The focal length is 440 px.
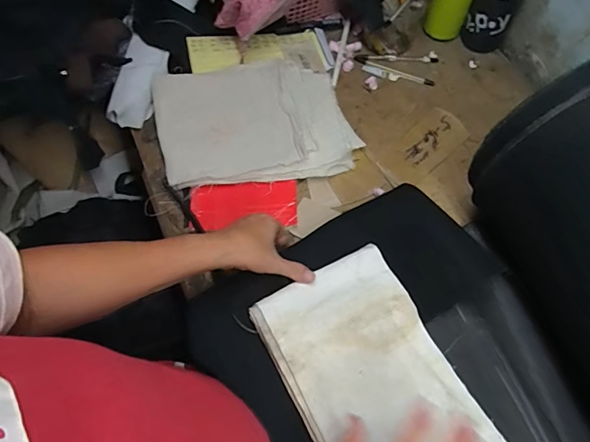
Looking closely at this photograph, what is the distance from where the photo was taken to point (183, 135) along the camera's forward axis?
2.074 ft

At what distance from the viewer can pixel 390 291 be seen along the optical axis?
50.3cm

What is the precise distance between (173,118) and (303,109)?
0.628 feet

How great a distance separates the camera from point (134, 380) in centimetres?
28.8

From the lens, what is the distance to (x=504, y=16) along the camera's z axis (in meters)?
0.657

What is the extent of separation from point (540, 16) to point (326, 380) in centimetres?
61.8

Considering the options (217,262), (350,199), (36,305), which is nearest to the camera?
(36,305)

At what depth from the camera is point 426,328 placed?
0.512 meters

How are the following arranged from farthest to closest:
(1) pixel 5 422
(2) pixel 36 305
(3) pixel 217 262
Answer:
(3) pixel 217 262 → (2) pixel 36 305 → (1) pixel 5 422

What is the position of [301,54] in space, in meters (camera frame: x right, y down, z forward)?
(0.012, -0.278, 0.716)

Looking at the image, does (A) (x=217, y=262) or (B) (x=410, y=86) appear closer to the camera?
(A) (x=217, y=262)

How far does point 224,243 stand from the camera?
1.492 ft

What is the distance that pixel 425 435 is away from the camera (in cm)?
34.1

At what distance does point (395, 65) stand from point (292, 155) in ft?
0.860

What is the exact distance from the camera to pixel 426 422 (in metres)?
0.344

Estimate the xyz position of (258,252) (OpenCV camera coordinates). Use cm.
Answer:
(-3.9, 3.4, 47.0)

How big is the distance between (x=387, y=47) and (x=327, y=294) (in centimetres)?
45.3

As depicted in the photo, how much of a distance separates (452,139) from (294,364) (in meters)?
0.409

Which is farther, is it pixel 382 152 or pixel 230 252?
pixel 382 152

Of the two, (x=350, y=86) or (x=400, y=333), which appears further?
(x=350, y=86)

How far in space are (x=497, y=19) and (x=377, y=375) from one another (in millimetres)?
559

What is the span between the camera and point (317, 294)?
501 mm

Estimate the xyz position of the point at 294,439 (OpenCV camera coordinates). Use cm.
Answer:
(-0.1, 31.3, 63.1)
